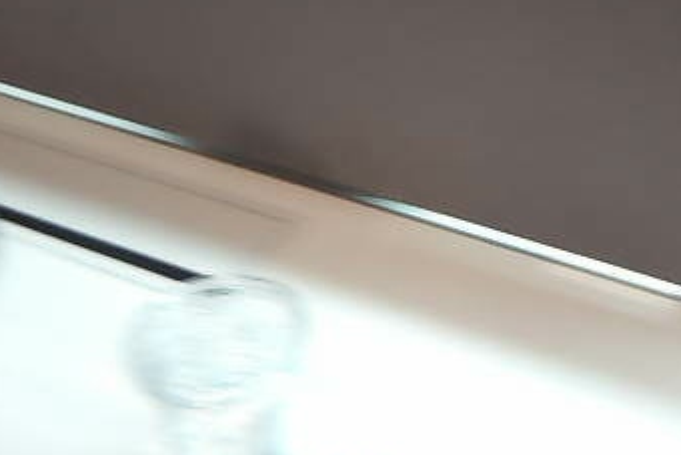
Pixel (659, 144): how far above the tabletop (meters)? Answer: about 0.139 m
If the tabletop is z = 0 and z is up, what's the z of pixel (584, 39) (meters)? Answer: about 0.203 m
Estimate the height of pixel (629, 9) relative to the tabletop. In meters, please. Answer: about 0.230 m
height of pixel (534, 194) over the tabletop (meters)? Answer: about 0.069 m
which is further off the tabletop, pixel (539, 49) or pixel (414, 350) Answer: pixel (539, 49)
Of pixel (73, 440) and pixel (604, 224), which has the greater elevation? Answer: pixel (604, 224)
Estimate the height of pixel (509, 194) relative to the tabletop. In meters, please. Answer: about 0.062 m
